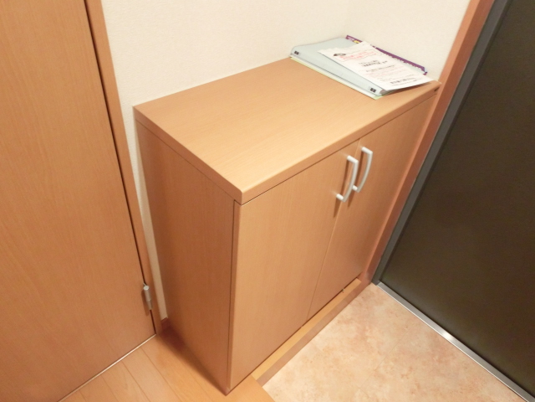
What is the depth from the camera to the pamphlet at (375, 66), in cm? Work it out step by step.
Edges: (319, 51), (431, 80)
Physical span parallel to the image plane ~ 33.7 cm
Span in pixels = sqrt((431 - 319)**2 + (80 - 51)**2) = 116 px
Focal length ~ 390 px
Depth = focal length * physical span / span in pixels = 390 * 33.7 / 116 = 113.3 cm
